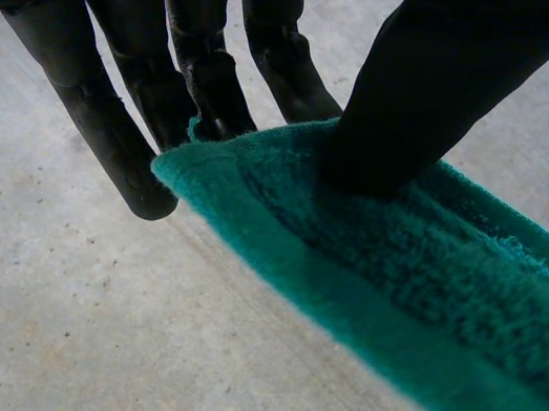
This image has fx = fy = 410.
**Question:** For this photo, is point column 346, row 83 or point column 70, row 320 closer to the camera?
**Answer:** Point column 70, row 320

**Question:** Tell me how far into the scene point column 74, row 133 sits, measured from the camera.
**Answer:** 83.9cm

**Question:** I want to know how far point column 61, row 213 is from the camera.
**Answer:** 76.5cm

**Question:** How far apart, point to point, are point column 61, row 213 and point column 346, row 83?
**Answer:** 72.3cm

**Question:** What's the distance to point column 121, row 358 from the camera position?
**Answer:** 67.6cm

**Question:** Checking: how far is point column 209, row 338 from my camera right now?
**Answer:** 71.3cm

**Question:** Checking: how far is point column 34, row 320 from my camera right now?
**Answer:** 67.9cm

